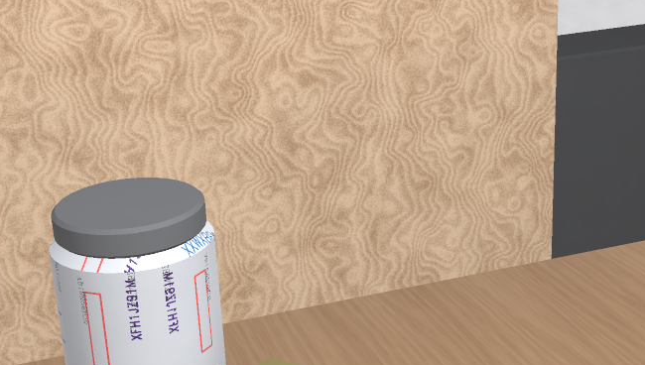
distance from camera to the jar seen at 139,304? about 52.1 centimeters
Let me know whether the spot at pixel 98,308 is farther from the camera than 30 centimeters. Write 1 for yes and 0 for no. 1
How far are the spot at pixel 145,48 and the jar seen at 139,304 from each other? about 44.7 centimeters
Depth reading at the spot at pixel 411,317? about 66.8 centimeters
